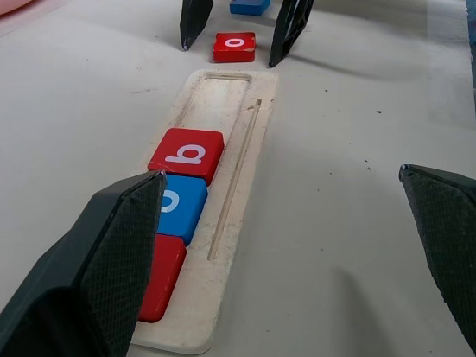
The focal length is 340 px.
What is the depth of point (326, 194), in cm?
15.8
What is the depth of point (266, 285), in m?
0.128
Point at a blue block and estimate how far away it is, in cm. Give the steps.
Position in the image: (250, 3)
Edges: (230, 2), (269, 5)
Size in pixels = √((269 - 230)² + (5 - 2)²) = 39 px
Physical size ≈ 3.6 cm
Distance = focal length × physical size / size in pixels = 340 × 3.6 / 39 = 31.4 cm
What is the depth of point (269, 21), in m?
0.301
